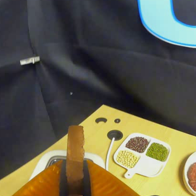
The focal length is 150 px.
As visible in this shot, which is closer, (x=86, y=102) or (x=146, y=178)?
(x=146, y=178)

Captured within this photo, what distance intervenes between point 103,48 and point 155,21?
0.26 m

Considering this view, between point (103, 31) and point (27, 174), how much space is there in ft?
2.10

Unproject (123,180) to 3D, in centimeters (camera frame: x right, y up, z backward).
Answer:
(7.6, -25.2, -36.2)

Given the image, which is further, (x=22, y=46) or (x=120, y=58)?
(x=22, y=46)

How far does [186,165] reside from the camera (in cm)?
36.1

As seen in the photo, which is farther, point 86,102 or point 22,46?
point 86,102

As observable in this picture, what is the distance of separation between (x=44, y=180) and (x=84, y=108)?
0.75 meters

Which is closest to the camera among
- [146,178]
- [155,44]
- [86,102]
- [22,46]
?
[146,178]

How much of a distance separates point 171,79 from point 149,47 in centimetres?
15.2

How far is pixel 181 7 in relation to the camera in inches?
14.13

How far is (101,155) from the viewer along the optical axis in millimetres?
444

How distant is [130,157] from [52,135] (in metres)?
0.63

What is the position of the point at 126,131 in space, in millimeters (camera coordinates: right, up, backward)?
(107, -140, -548)

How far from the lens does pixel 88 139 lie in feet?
1.68

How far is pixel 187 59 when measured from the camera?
1.470ft

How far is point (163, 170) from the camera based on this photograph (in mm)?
381

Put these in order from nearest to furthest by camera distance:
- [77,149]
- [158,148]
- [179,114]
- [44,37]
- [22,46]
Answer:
[77,149]
[158,148]
[179,114]
[22,46]
[44,37]

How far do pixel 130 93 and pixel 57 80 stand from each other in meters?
0.40

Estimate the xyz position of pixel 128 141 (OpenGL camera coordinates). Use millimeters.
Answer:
(101, -163, -484)

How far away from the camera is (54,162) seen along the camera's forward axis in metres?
0.25

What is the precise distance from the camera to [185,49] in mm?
434

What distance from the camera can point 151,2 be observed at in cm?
40.2
